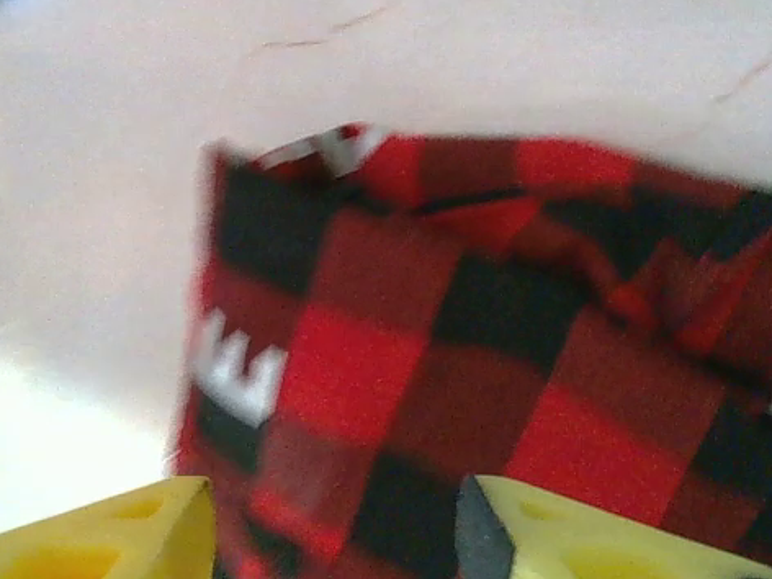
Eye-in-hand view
Operator: Give the pixel coordinates of the creased flannel.
Robot: (498, 360)
